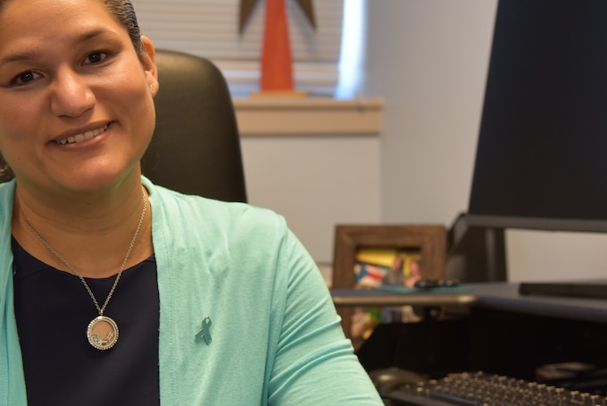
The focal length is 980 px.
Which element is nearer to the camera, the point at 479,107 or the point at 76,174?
the point at 76,174

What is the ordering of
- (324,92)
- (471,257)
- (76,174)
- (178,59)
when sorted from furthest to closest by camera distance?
(324,92)
(471,257)
(178,59)
(76,174)

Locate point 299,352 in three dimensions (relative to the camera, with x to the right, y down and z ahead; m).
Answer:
(-0.01, 0.18, 1.20)

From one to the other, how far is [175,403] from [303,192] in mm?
1509

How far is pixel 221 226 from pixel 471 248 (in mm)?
853

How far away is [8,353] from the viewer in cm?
109

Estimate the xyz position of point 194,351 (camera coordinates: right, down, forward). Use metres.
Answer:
(-0.13, 0.17, 1.16)

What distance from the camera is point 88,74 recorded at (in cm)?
111

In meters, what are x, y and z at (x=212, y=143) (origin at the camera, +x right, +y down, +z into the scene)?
(-0.13, -0.09, 1.43)

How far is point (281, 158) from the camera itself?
2.57 m

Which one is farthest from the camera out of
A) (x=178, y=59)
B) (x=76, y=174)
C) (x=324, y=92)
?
(x=324, y=92)

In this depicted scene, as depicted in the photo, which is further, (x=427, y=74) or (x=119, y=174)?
(x=427, y=74)

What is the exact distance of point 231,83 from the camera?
2701 millimetres

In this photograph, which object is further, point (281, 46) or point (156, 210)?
point (281, 46)

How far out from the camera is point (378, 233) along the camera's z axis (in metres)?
2.06

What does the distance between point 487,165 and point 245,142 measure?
104 centimetres

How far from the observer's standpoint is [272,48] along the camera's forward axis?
2624 millimetres

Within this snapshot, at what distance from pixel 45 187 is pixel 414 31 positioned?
4.93 feet

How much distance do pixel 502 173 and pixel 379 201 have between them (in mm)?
1134

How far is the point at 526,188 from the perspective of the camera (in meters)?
1.52

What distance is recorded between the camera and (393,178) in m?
2.61

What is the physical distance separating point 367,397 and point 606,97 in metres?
0.59

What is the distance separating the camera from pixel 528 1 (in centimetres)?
155
